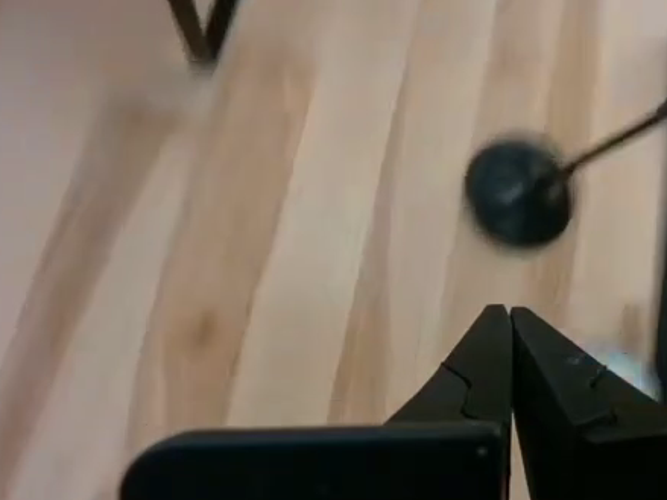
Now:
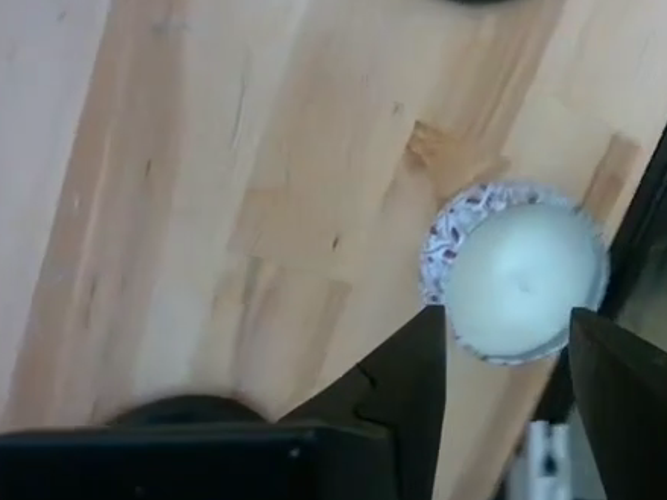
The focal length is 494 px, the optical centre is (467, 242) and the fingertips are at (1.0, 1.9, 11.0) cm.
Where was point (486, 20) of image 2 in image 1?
[537, 262]
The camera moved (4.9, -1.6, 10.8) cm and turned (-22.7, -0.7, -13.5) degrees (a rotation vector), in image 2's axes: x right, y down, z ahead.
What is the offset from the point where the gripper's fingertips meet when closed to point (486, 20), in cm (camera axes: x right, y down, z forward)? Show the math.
Match in image 1: (537, 262)
Lens distortion: small
With the camera's turn undone = (537, 262) rotated by (22.7, 0.7, 13.5) degrees = (565, 79)
Shift in x = 565 - 486 = 79 px
Pixels from centre = 565 - 467 = 98 px
Depth = (focal length * move right - pixels from centre * move ahead) / shift = (494 * 4.9 - 98 * 10.8) / 79 = (2420.6 - 1058.4) / 79 = 1362.2 / 79 = 17.2 cm
Right of the camera = (x - centre x) * depth / focal length = (486 - 467) * 17.2 / 494 = 0.7 cm
Down from the camera = (y - centre y) * depth / focal length = (20 - 242) * 17.2 / 494 = -7.7 cm
Offset = (right, down, depth) - fingertips = (0.7, -7.7, 17.2) - (1.0, 1.9, 11.0) = (-0.3, -9.6, 6.2) cm
Would the fingertips close on that exact spot? no
